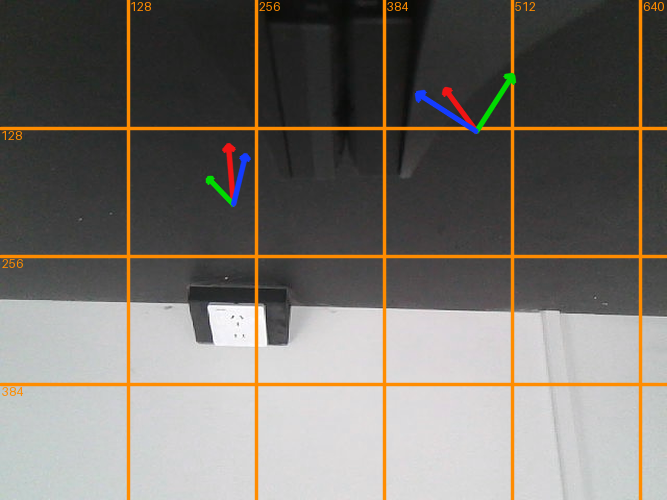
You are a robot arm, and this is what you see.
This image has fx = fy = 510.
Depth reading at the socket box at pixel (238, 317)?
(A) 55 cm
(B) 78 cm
B
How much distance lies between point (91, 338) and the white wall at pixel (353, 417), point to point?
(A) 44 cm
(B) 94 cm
A
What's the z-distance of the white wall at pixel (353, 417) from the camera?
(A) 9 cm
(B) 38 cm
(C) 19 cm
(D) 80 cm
D
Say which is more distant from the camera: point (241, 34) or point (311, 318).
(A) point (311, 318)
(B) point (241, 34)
A
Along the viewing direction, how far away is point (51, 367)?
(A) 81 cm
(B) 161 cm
A
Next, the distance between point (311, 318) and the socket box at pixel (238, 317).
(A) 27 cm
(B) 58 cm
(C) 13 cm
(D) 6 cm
C
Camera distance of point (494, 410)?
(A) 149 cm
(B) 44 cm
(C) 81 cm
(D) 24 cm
C
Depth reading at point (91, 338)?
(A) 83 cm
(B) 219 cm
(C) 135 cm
A
